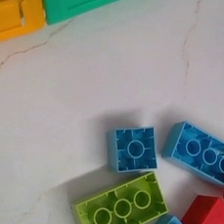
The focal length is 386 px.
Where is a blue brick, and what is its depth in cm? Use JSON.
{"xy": [132, 149], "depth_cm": 29.2}
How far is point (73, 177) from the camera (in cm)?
29.0
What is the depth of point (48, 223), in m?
0.28
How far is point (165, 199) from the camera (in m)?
0.31
